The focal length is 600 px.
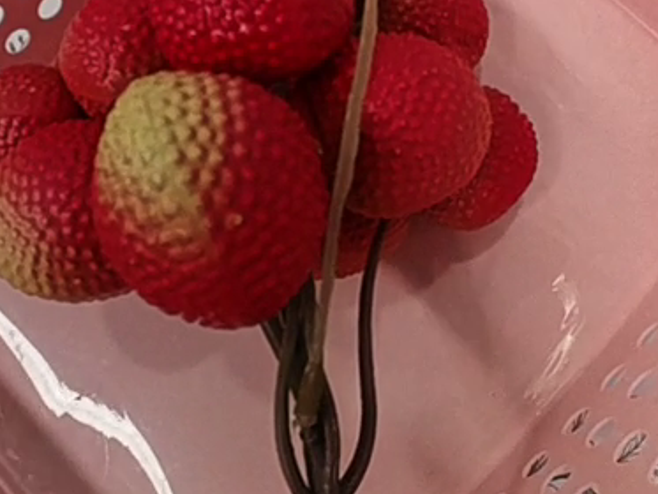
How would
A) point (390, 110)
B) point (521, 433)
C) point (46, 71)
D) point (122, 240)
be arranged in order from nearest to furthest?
point (122, 240) → point (390, 110) → point (46, 71) → point (521, 433)

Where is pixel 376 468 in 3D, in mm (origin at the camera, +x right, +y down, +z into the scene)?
(14, 61, 159)

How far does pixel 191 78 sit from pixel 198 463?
0.120m

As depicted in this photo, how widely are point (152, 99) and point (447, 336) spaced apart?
0.113 meters

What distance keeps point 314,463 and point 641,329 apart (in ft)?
0.333

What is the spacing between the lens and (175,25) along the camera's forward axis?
9.3cm

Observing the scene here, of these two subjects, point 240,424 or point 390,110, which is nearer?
point 390,110

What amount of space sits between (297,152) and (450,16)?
3.19 inches

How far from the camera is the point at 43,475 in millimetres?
164

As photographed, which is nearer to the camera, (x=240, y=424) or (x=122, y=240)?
(x=122, y=240)

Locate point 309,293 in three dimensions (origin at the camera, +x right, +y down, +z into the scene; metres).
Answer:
(-0.003, 0.008, 0.102)

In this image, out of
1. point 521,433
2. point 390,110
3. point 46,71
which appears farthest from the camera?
point 521,433

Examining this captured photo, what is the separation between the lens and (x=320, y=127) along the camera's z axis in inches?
4.12

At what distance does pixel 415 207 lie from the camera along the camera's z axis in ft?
0.367

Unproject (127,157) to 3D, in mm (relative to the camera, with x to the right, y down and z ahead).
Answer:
(-26, -12, 74)

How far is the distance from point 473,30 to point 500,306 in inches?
2.95

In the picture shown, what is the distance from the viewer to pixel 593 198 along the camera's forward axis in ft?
0.547

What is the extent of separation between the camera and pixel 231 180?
0.075m

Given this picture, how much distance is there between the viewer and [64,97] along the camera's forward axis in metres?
0.121

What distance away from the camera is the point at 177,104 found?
0.247 ft

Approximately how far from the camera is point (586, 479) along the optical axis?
0.373 feet

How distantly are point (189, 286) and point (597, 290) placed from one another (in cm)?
12.8

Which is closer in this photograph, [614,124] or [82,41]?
[82,41]
